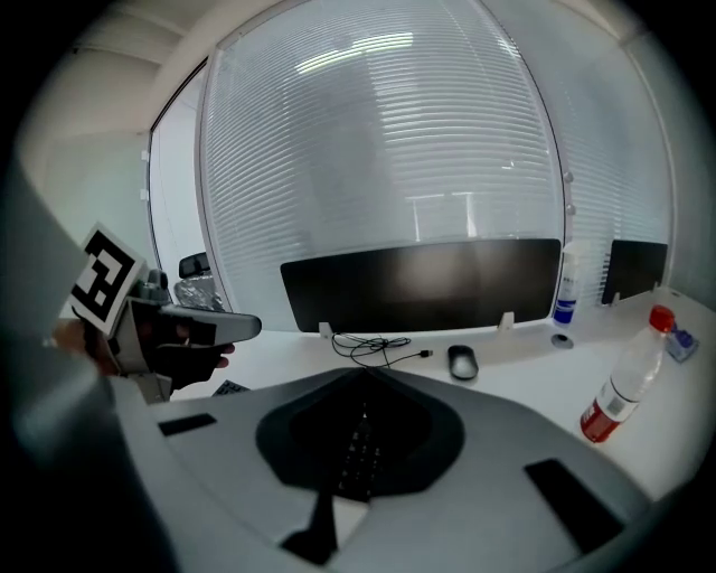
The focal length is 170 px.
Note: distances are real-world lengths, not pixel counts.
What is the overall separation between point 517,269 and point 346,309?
0.474m

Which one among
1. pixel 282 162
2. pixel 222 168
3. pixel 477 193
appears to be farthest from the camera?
pixel 222 168

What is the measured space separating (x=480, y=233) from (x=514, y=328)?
0.960 feet

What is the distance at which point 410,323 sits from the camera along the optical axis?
1.487 feet

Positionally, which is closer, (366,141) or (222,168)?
(366,141)

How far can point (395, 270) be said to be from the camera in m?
0.411

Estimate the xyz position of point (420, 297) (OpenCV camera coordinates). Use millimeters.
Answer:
(154, 28, 420)

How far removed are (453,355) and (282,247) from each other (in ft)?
1.885

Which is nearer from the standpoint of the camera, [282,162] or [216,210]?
[282,162]

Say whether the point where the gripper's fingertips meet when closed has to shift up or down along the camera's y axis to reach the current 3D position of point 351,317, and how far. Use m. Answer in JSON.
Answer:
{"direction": "down", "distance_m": 0.037}

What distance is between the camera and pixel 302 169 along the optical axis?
42.3cm

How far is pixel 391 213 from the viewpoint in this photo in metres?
0.414

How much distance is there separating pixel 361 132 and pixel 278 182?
28.9 cm

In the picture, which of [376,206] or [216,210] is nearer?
[376,206]

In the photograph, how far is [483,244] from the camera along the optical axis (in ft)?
1.120

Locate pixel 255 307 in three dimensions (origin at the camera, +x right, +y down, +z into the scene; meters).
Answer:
(-0.428, 0.086, 0.627)

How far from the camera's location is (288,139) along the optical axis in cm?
39.9

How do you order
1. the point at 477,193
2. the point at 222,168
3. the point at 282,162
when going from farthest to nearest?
the point at 222,168 > the point at 282,162 > the point at 477,193

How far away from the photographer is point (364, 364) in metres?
0.395

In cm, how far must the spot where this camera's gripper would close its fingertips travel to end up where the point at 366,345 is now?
37.3

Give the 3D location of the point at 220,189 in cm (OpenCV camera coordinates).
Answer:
(-54.7, -38.0, 50.0)

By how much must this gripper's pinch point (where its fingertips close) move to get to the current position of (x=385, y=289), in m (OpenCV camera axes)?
(0.072, -0.045, 0.327)

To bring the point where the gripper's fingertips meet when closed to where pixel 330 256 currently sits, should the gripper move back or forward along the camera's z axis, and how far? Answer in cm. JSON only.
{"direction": "forward", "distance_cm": 32.7}

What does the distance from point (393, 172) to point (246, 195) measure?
1.616ft

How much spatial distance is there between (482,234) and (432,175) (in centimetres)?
20.0

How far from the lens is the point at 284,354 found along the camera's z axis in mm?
473

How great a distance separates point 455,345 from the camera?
1.290ft
